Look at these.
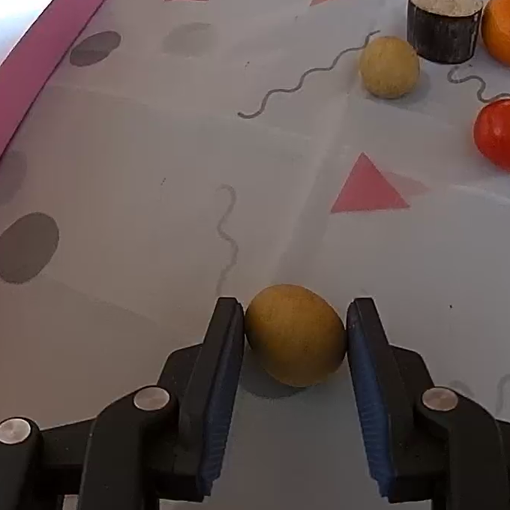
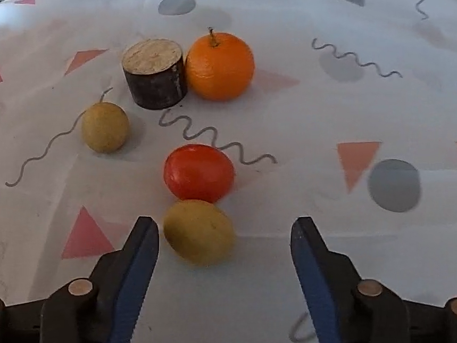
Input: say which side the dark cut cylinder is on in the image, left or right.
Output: left
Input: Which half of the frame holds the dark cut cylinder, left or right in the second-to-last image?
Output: right
